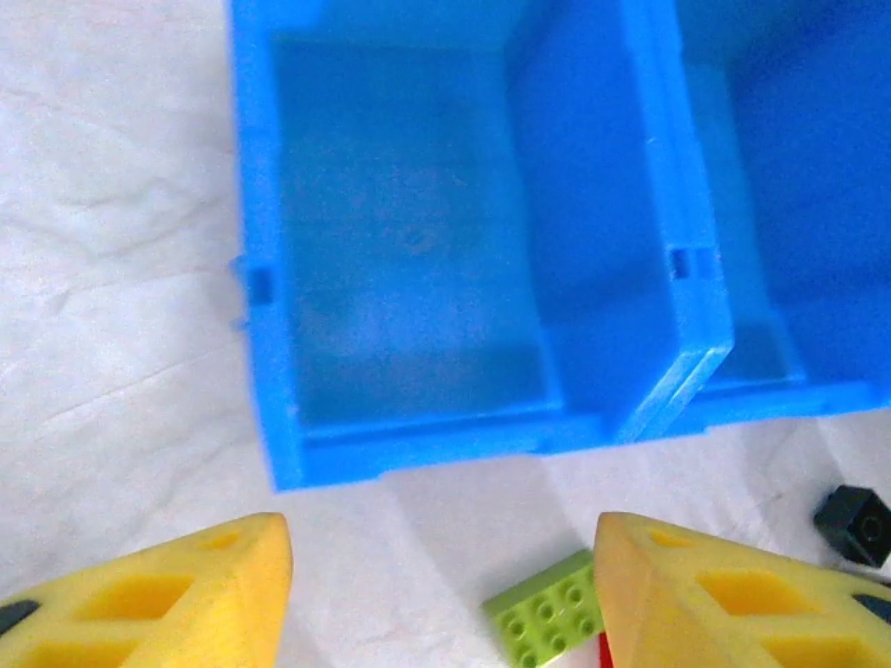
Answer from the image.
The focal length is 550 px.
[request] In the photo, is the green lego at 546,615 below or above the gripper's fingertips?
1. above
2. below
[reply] 2
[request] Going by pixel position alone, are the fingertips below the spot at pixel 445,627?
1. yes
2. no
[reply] 2
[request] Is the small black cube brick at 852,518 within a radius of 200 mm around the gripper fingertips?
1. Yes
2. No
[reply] 2
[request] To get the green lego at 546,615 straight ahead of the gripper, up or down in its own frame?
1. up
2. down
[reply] 2
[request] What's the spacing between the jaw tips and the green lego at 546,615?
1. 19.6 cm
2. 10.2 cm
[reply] 1
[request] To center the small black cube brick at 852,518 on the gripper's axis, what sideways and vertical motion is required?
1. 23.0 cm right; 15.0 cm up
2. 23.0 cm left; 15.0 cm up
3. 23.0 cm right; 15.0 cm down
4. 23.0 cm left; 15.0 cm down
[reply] 3
